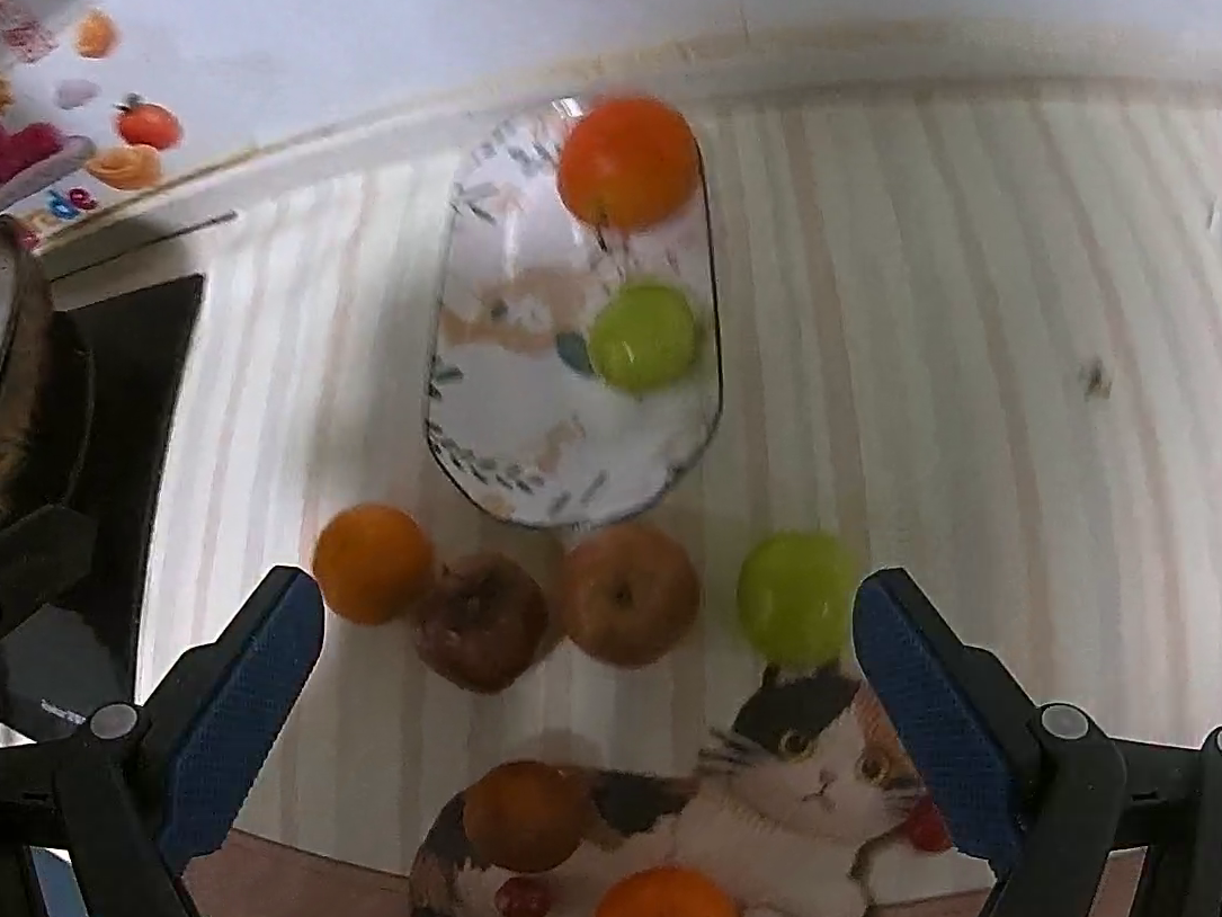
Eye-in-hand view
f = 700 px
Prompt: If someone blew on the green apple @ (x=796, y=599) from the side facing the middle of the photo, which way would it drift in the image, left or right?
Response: right

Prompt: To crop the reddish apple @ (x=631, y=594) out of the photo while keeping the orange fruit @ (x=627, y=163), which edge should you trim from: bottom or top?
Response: bottom

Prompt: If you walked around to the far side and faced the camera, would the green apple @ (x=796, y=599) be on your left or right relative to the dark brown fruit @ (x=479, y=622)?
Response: left

